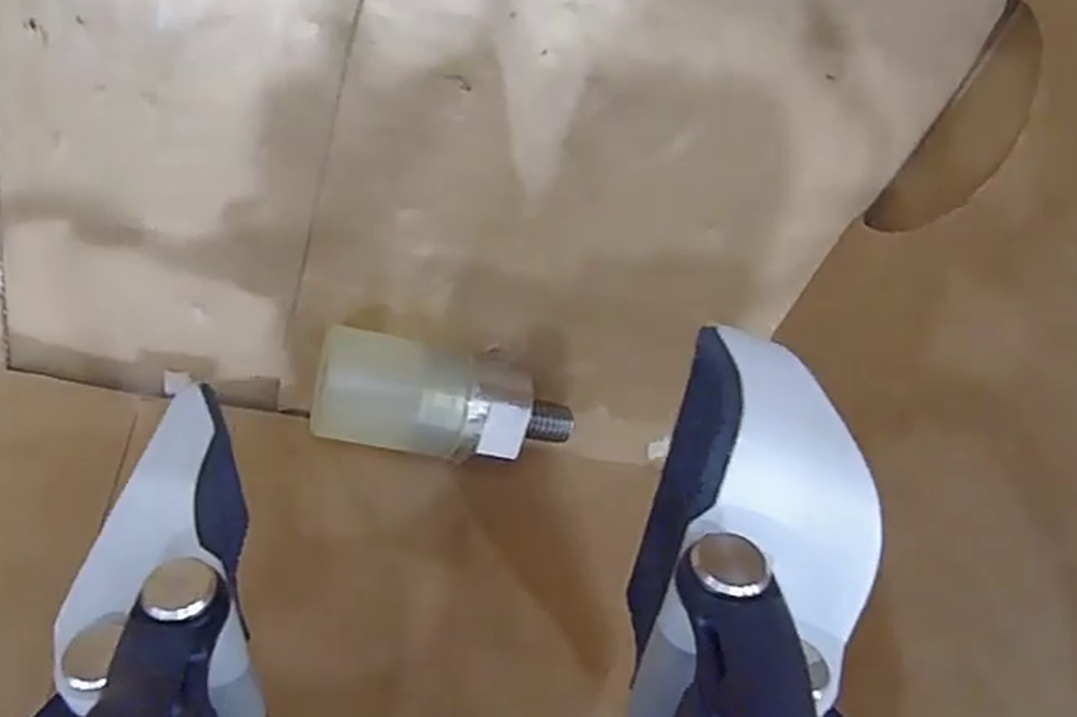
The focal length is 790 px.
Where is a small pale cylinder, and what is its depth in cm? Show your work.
Position in the image: (400, 402)
Edges: (316, 377), (570, 431)
Size in pixels = sqrt((570 - 316)^2 + (431 - 377)^2) = 260 px
Real size ≈ 6.1 cm
Depth = focal length * real size / size in pixels = 790 * 6.1 / 260 = 18.5 cm
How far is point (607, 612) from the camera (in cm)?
17.4
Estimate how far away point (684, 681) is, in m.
0.083
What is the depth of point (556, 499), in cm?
19.0
